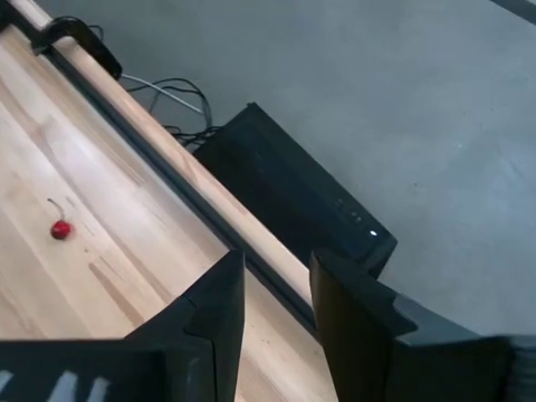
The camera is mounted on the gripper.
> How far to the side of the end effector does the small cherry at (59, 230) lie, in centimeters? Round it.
Looks like 25 cm left.
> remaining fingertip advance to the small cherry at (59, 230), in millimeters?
313 mm.
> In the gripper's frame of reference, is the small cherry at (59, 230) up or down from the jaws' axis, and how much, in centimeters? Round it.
Go 14 cm down.
